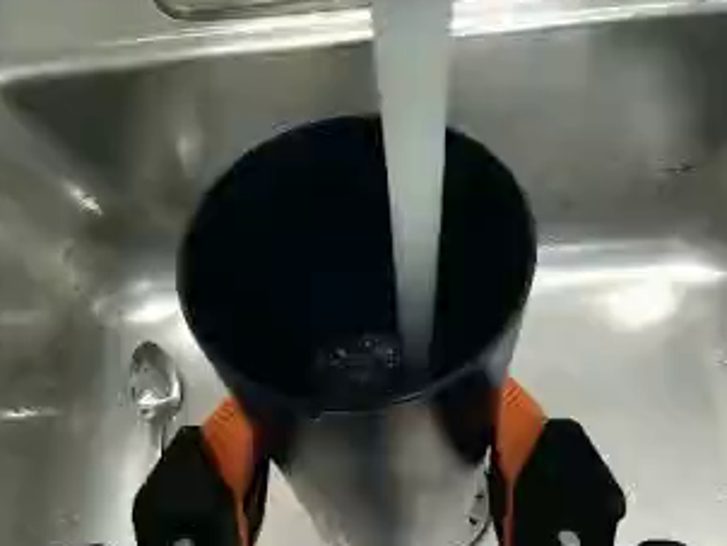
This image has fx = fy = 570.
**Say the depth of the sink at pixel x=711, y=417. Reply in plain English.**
About 38.9 cm.

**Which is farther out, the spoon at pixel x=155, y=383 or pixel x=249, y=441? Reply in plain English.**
The farther one is the spoon at pixel x=155, y=383.

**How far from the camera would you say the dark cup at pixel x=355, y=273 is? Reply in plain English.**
Maybe 15.2 cm.

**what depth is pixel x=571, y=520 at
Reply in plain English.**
12.5 cm from the camera.

